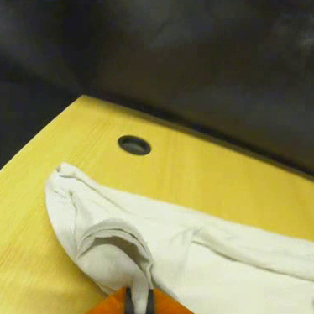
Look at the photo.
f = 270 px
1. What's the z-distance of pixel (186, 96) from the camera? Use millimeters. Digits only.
452
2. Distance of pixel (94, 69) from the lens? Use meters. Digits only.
0.430
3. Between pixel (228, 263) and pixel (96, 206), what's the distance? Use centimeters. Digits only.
15.4
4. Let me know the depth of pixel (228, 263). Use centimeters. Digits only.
25.6
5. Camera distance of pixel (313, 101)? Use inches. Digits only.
16.7
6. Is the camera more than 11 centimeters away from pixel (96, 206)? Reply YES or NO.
YES.
